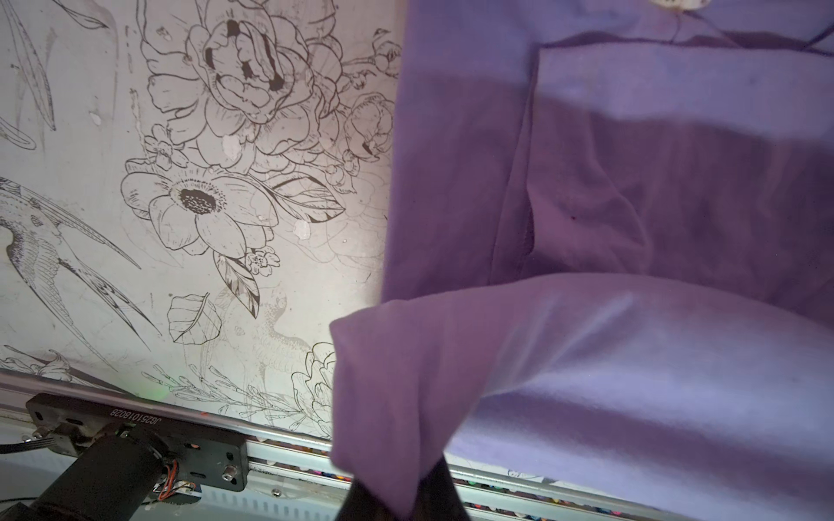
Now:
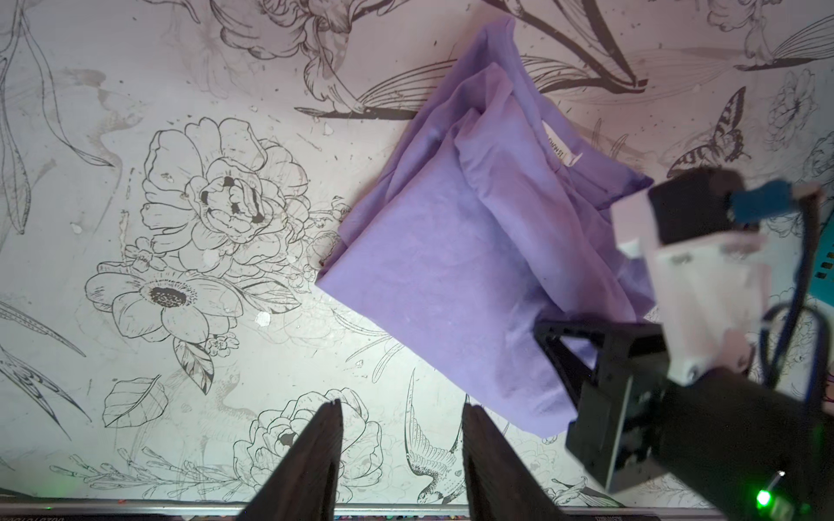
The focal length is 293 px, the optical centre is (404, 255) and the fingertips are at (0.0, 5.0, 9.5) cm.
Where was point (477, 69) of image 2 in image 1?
out of view
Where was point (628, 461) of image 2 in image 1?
out of view
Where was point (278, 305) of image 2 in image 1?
[317, 211]
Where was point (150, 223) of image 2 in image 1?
[160, 104]
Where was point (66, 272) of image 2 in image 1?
[101, 173]
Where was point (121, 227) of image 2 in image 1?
[134, 112]
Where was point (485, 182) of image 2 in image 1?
out of view
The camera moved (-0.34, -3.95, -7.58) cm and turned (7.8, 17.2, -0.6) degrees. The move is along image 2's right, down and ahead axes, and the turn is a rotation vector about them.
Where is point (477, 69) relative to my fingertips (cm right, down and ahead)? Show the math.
In image 1: out of view, so can't triangulate
Depth ≈ 19.7 cm
Right of the camera ≈ 4.9 cm
Down from the camera ≈ -11.8 cm
Offset = (right, down, depth) - fingertips = (4.9, -11.8, 19.7) - (0.0, 5.0, 9.5) = (4.9, -16.8, 10.2) cm
Is that point where the fingertips would close? no
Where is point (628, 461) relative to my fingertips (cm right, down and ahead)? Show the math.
In image 1: out of view, so can't triangulate
Depth ≈ 13.3 cm
Right of the camera ≈ 10.2 cm
Down from the camera ≈ 8.8 cm
Offset = (right, down, depth) - fingertips = (10.2, 8.8, 13.3) - (0.0, 5.0, 9.5) = (10.2, 3.8, 3.8) cm
Is that point where the fingertips would close? no
